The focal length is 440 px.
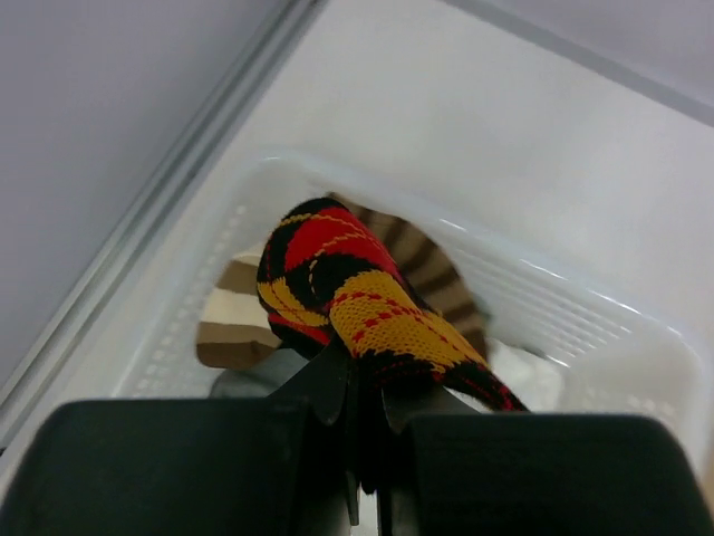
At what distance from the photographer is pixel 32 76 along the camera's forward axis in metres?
0.290

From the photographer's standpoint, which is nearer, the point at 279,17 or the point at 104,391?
the point at 104,391

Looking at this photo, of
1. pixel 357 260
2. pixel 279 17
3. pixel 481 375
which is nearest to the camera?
pixel 481 375

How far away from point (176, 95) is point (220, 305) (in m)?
0.233

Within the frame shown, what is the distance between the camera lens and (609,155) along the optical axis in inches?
16.56

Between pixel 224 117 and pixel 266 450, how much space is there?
464mm

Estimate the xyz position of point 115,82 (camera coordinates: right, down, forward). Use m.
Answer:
(-0.201, -0.152, 0.351)

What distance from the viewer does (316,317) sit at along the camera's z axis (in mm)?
138

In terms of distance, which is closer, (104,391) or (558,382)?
(104,391)

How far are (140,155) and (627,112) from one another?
48.0 cm

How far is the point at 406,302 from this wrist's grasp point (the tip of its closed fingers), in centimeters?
3.8

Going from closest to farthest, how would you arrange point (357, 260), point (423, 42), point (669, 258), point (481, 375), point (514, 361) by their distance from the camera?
point (481, 375) → point (357, 260) → point (514, 361) → point (669, 258) → point (423, 42)

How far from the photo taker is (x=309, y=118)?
43.1 cm

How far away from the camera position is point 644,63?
0.432m

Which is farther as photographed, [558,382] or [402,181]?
[402,181]

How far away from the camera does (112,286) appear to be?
15.69 inches

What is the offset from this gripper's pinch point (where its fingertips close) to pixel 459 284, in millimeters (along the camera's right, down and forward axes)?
(65, -9, 148)

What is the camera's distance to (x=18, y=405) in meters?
0.380

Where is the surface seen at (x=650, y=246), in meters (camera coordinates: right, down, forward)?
(0.267, -0.021, 0.400)

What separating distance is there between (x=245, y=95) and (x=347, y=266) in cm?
38.5

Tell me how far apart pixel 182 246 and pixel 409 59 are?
11.96 inches

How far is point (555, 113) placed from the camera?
0.431 m

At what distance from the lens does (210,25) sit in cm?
41.6

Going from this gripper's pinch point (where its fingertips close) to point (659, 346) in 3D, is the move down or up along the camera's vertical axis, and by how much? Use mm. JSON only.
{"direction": "down", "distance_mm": 33}

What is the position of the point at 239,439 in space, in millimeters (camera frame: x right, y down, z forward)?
(-9, 13, 33)

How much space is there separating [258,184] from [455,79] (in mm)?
250

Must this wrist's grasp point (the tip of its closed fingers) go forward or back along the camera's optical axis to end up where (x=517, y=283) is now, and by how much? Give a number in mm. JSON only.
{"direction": "forward", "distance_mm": 159}
